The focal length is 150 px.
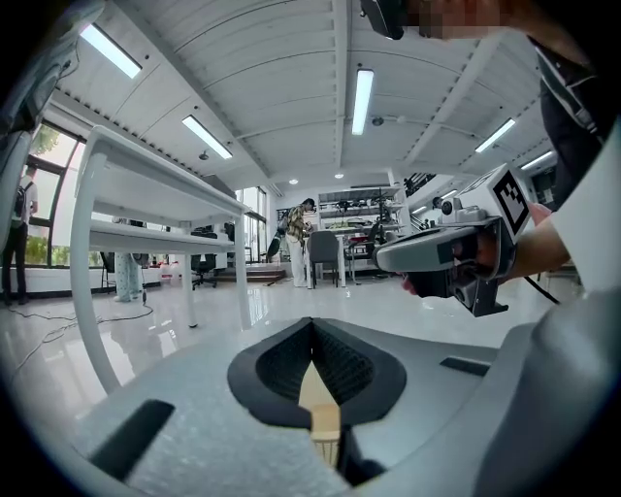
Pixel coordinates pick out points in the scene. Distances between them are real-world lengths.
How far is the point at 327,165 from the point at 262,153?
1.698m

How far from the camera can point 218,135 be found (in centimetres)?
220.8

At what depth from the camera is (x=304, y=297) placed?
1696 millimetres

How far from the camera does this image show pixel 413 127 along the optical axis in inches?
84.44

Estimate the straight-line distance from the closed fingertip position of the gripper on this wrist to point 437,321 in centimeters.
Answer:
107.2

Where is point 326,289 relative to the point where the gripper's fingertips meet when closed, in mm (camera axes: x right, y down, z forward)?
(251, 586, 1907)

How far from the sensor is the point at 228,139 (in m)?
2.359

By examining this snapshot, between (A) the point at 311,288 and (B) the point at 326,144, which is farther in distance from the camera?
(B) the point at 326,144

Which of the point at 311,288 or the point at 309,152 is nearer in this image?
the point at 311,288

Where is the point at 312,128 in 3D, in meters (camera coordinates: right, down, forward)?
(0.094, -2.277, 2.435)

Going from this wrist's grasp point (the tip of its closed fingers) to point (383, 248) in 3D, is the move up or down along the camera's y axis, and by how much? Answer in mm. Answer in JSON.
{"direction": "up", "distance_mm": 49}

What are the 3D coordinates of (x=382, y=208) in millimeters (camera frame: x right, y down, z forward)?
(1501, -736, 2724)

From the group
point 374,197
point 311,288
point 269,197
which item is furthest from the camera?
point 269,197

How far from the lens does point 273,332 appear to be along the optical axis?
849 mm

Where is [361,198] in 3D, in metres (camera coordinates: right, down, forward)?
(1.286, -1.118, 3.343)

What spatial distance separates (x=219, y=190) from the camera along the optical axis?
1.982 ft

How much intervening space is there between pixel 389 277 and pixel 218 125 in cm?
420.4

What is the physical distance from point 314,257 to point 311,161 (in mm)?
2790

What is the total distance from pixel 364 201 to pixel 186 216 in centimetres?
327.7

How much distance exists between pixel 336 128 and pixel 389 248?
3087mm

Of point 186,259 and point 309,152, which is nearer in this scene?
point 186,259

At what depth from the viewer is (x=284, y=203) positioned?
5.709m

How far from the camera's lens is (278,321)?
1015mm

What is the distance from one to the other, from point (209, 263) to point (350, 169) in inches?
155.29

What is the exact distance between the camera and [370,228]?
113.62 inches

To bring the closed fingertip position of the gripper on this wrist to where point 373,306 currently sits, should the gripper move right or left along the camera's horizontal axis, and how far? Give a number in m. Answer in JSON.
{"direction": "right", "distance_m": 0.566}

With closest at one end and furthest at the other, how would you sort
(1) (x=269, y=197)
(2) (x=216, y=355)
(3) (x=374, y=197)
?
(2) (x=216, y=355) → (3) (x=374, y=197) → (1) (x=269, y=197)
